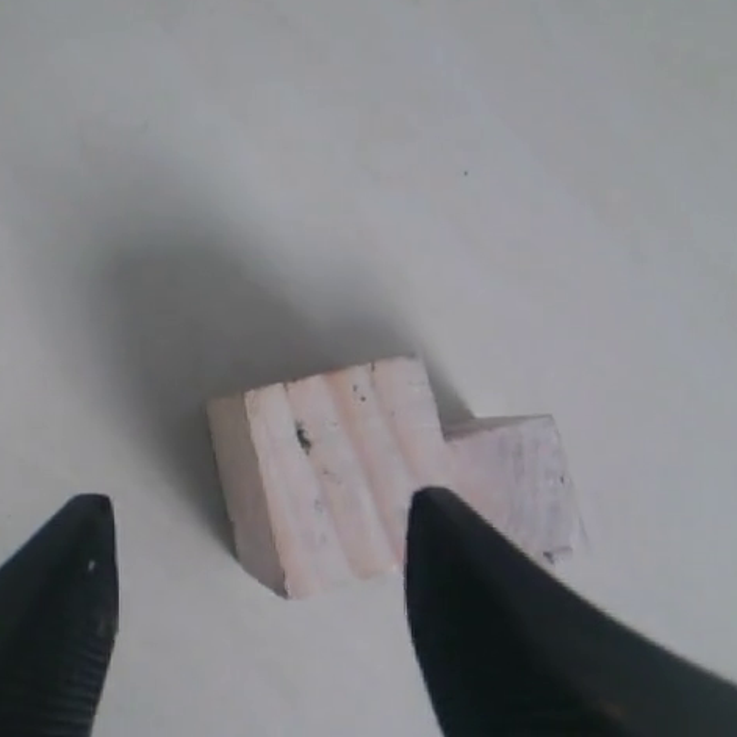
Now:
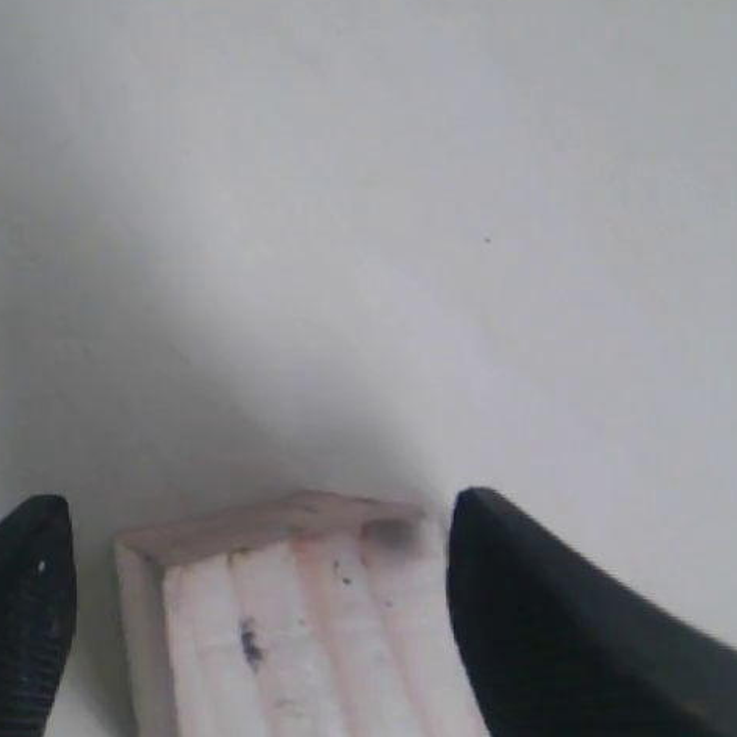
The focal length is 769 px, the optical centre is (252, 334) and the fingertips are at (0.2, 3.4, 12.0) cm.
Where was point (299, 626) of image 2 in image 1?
[334, 426]
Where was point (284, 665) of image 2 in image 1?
[325, 450]
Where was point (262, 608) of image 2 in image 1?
[308, 414]
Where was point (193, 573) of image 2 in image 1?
[262, 394]
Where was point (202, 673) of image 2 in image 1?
[274, 455]
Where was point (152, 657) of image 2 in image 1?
[237, 450]
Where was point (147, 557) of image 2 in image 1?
[231, 393]
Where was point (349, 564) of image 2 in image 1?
[364, 387]
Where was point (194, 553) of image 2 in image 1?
[261, 385]
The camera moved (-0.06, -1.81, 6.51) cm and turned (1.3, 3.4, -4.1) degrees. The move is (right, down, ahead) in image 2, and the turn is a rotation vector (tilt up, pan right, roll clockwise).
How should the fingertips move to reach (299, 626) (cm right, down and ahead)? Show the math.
In image 1: (334, 426)
Lens distortion: small
With the camera's turn undone = (334, 426) rotated by (-1.3, -3.4, 4.1) degrees = (281, 447)
Disparity in y = 447 − 626 = -179 px
Pixels from centre = 447 − 334 = 113 px
Depth = (focal length × move down − pixels from centre × move ahead) ÷ disparity = (769 × (-1.81) − 113 × 6.51) ÷ (-179) = (-1391.89 − 735.63) ÷ (-179) = -2127.52 ÷ (-179) = 11.9 cm
Right of the camera = (x − centre x) × depth ÷ focal length = (299 − 252) × 11.9 ÷ 769 = 0.7 cm
Down from the camera = (y − centre y) × depth ÷ focal length = (626 − 334) × 11.9 ÷ 769 = 4.5 cm
From the fingertips = (right, down, depth) − fingertips = (0.7, 4.5, 11.9) − (0.2, 3.4, 12.0) = (0.5, 1.1, -0.1) cm
Between the fingers? maybe
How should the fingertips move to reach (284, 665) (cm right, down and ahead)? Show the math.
In image 1: (325, 450)
Lens distortion: small
With the camera's turn undone = (325, 450) rotated by (-1.3, -3.4, 4.1) degrees = (270, 471)
Disparity in y = 471 − 665 = -194 px
Pixels from centre = 471 − 334 = 137 px
Depth = (focal length × move down − pixels from centre × move ahead) ÷ disparity = (769 × (-1.81) − 137 × 6.51) ÷ (-194) = (-1391.89 − 891.87) ÷ (-194) = -2283.76 ÷ (-194) = 11.8 cm
Right of the camera = (x − centre x) × depth ÷ focal length = (284 − 252) × 11.8 ÷ 769 = 0.5 cm
Down from the camera = (y − centre y) × depth ÷ focal length = (665 − 334) × 11.8 ÷ 769 = 5.1 cm
From the fingertips = (right, down, depth) − fingertips = (0.5, 5.1, 11.8) − (0.2, 3.4, 12.0) = (0.3, 1.7, -0.2) cm
Between the fingers? maybe
